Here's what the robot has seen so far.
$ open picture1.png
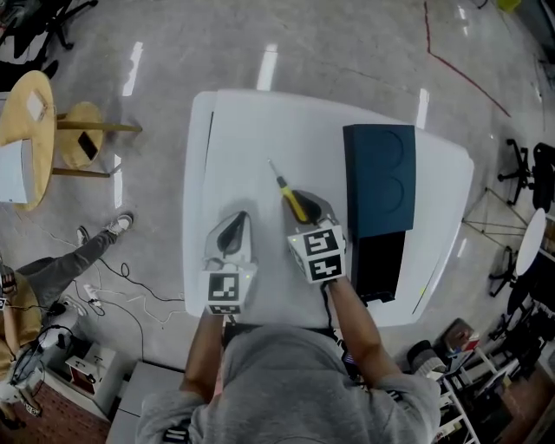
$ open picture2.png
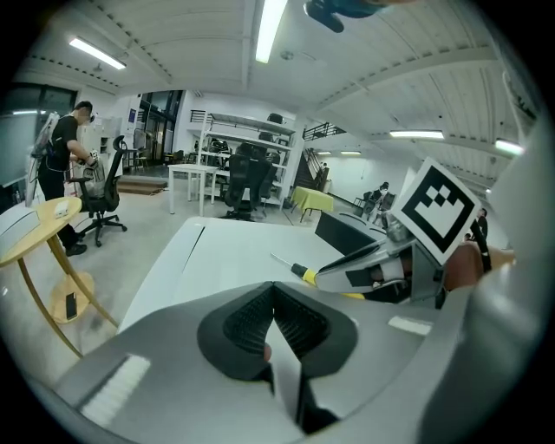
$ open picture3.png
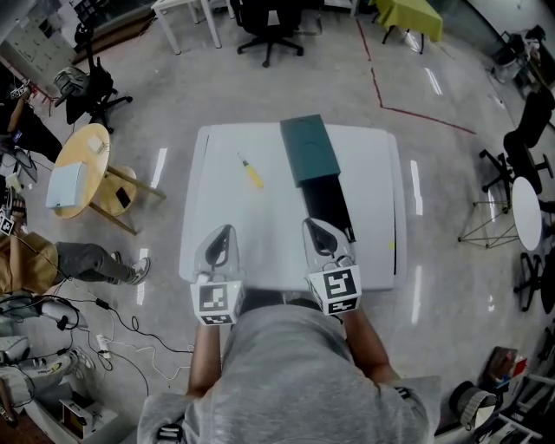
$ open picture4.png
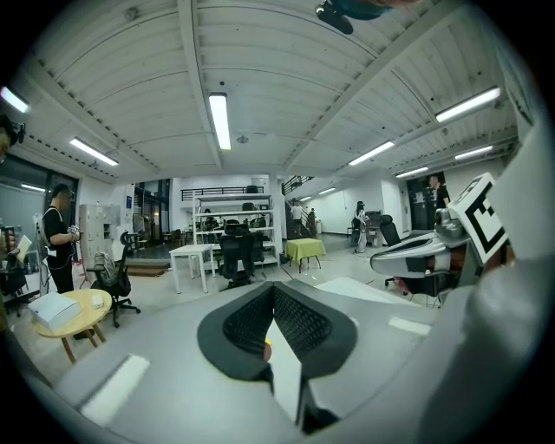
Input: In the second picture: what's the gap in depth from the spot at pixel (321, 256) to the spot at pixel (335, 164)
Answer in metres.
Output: The range offset of the spot at pixel (335, 164) beyond the spot at pixel (321, 256) is 5.354 meters.
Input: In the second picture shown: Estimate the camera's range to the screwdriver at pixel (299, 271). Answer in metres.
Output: Looking through the camera, the screwdriver at pixel (299, 271) is about 0.189 meters away.
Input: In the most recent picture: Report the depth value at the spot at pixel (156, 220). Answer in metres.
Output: The range from the camera to the spot at pixel (156, 220) is 4.526 meters.
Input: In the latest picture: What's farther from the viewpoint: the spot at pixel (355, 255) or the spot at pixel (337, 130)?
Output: As for the spot at pixel (355, 255) and the spot at pixel (337, 130), the farther away is the spot at pixel (355, 255).
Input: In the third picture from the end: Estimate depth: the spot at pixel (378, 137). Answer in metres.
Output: As far as I can tell, the spot at pixel (378, 137) is 2.928 meters from the camera.
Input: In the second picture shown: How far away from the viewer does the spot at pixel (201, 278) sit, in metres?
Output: The spot at pixel (201, 278) appears at a camera distance of 0.154 meters.
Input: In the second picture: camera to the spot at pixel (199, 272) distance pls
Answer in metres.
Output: Looking through the camera, the spot at pixel (199, 272) is about 0.161 meters away.
